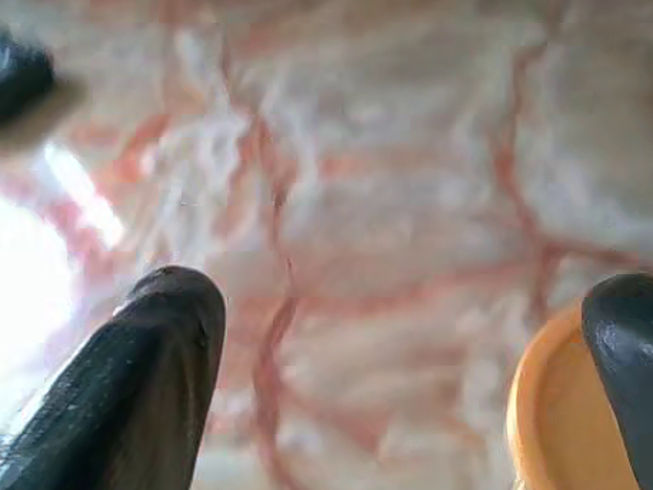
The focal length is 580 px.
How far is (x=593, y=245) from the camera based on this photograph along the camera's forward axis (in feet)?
1.030

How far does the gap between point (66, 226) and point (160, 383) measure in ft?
1.172

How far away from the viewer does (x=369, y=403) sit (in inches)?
11.02

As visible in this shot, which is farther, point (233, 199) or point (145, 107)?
point (145, 107)

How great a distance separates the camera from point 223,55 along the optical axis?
1.625 feet

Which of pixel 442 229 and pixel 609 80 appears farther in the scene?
pixel 609 80

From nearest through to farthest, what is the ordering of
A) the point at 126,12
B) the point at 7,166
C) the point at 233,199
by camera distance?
the point at 233,199 → the point at 7,166 → the point at 126,12

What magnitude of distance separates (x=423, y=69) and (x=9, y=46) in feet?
1.082

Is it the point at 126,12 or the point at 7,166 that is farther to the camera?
the point at 126,12

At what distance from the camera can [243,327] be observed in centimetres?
32.0

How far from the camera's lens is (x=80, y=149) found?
445 millimetres

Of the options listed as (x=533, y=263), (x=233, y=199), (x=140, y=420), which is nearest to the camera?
(x=140, y=420)

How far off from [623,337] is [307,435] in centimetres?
21.3

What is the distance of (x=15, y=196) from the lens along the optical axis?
16.72 inches

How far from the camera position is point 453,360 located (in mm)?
286

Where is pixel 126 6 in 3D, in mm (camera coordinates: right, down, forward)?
(-190, -228, 581)

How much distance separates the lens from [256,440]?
0.912 feet

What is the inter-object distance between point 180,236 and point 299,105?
5.40 inches

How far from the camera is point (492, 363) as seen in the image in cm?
28.2

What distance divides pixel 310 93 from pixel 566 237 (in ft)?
0.723

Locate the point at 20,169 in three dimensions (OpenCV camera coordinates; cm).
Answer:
(-22.2, -5.5, 44.3)

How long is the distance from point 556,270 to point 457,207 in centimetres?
7.0

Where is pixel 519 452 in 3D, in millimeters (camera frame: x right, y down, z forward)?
(68, 73, 198)
